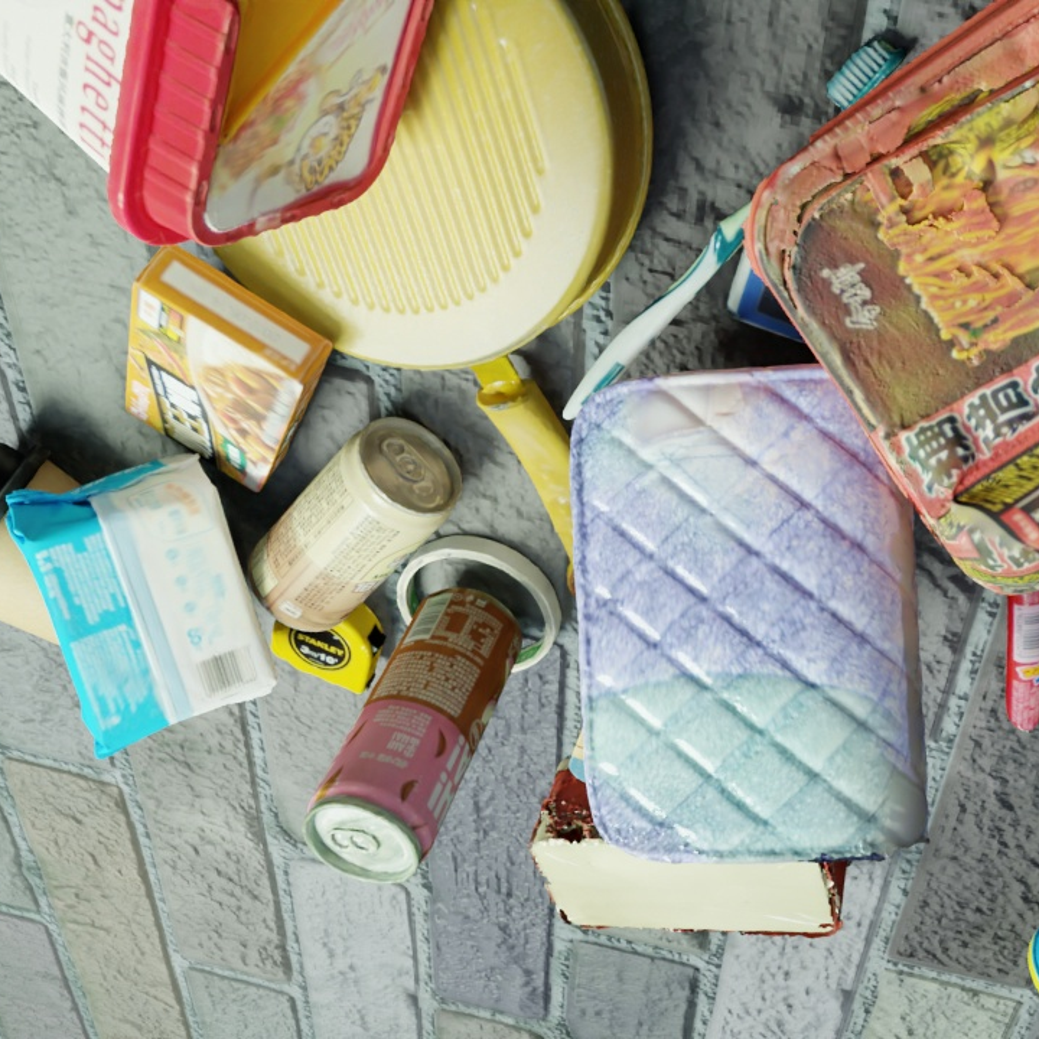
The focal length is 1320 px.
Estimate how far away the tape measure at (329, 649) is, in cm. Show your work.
Edge pixels: (269, 643), (384, 643)
Physical span across the view ≈ 6.2 cm
Apparent span = 384 − 269 = 115 px
Distance from the camera = focal length × physical span ÷ apparent span = 1320 × 6.2 ÷ 115 = 71.2 cm
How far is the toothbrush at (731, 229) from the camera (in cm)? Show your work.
Edge pixels: (892, 38), (572, 419)
Physical span across the view ≈ 19.1 cm
Apparent span = √((892 − 572)² + (419 − 38)²) = 498 px
Distance from the camera = focal length × physical span ÷ apparent span = 1320 × 19.1 ÷ 498 = 50.6 cm
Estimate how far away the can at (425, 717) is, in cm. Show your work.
Edge pixels: (485, 592), (344, 873)
Physical span across the view ≈ 15.0 cm
Apparent span = √((485 − 344)² + (873 − 592)²) = 314 px
Distance from the camera = focal length × physical span ÷ apparent span = 1320 × 15.0 ÷ 314 = 63.1 cm
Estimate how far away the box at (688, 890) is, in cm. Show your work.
Edge pixels: (535, 827), (834, 932)
Physical span across the view ≈ 17.6 cm
Apparent span = √((834 − 535)² + (932 − 827)²) = 317 px
Distance from the camera = focal length × physical span ÷ apparent span = 1320 × 17.6 ÷ 317 = 73.3 cm
